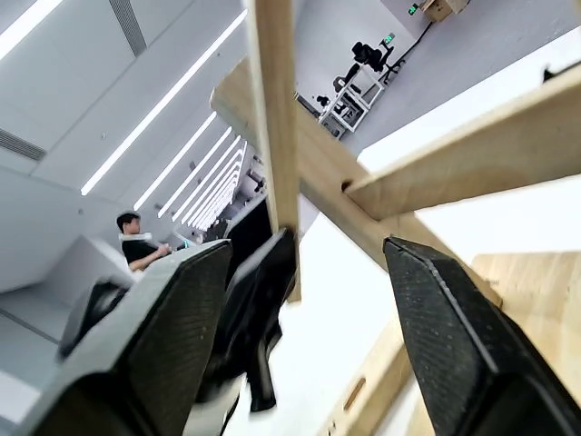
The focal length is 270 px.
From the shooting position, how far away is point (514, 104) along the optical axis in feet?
0.256

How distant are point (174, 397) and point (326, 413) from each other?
0.263 m

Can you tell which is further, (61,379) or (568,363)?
(568,363)

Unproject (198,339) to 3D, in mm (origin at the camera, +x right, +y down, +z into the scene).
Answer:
(-29, 30, 76)

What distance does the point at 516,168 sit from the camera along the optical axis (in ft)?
0.287

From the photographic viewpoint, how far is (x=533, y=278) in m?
0.169

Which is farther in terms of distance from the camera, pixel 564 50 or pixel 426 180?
pixel 564 50

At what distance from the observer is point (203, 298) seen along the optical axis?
3.16 inches

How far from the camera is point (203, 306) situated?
0.263 ft

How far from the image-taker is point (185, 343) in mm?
69

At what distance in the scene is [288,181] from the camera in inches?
4.98

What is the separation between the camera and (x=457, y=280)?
0.213 ft

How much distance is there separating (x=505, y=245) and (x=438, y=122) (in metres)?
0.352

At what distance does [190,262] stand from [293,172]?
6.8 cm

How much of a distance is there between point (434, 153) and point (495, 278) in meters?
0.133

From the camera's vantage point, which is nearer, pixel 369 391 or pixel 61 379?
pixel 61 379

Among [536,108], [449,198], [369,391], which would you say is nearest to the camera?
[536,108]

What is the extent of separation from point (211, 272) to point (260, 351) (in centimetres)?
8.6

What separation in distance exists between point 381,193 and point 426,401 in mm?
96

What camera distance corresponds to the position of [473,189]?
105mm

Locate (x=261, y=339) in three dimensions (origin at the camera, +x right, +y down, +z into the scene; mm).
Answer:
(-22, 59, 151)

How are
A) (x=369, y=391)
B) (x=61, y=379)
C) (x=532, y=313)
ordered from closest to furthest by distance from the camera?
(x=61, y=379), (x=532, y=313), (x=369, y=391)

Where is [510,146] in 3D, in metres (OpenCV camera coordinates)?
(0.063, -0.026, 0.084)
